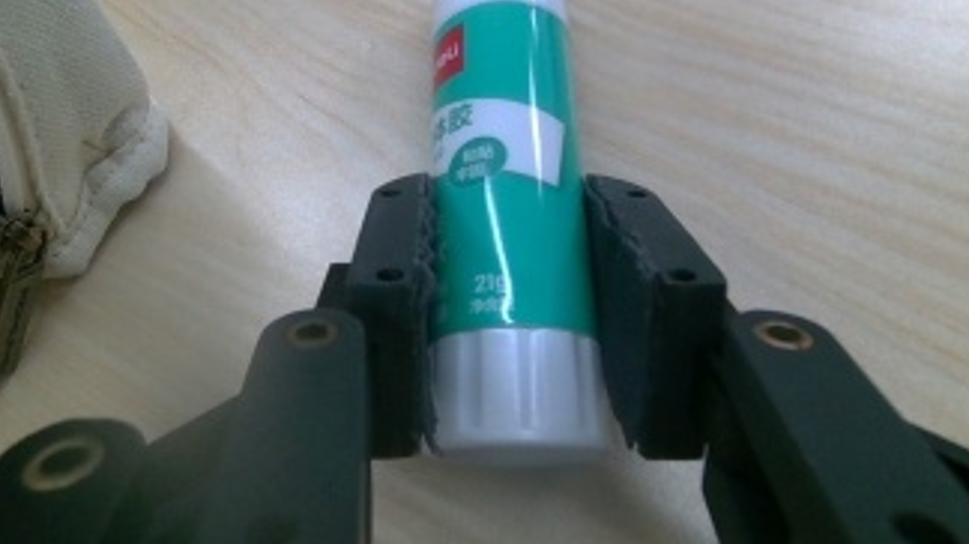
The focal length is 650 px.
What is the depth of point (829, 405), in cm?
5.8
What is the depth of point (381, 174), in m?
0.13
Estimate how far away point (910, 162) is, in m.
0.12
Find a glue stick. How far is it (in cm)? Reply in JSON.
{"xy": [518, 408], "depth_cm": 8.0}
